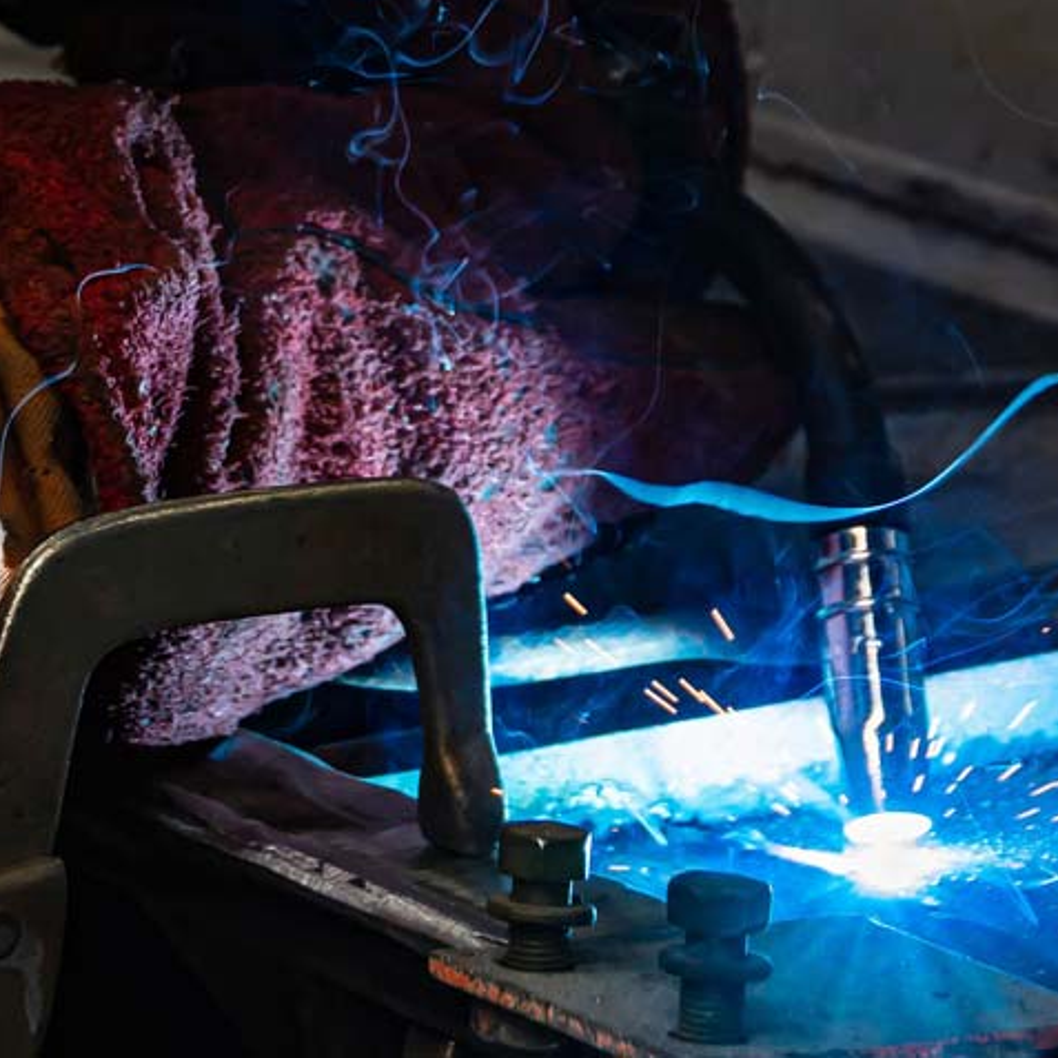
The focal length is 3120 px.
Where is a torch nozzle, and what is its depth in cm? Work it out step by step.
Pixel: (872, 666)
Opposite edges: (859, 524), (888, 810)
Size in the image = √((888 - 859)² + (810 - 524)²) = 287 px
Physical size ≈ 7.1 cm
Distance = focal length × physical size / size in the image = 3120 × 7.1 / 287 = 77.2 cm
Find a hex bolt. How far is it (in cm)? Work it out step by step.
Pixel: (715, 952)
Opposite edges: (710, 1045), (719, 872)
Size in the image = √((719 - 710)² + (1045 - 872)²) = 173 px
Physical size ≈ 3.4 cm
Distance = focal length × physical size / size in the image = 3120 × 3.4 / 173 = 61.3 cm
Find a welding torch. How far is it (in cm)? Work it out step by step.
Pixel: (852, 546)
Opposite edges: (746, 196), (914, 830)
Size in the image = √((914 - 746)² + (830 - 196)²) = 656 px
Physical size ≈ 16.5 cm
Distance = focal length × physical size / size in the image = 3120 × 16.5 / 656 = 78.5 cm
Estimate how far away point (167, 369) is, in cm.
72.5
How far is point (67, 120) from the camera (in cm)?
75.8
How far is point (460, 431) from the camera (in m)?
0.803
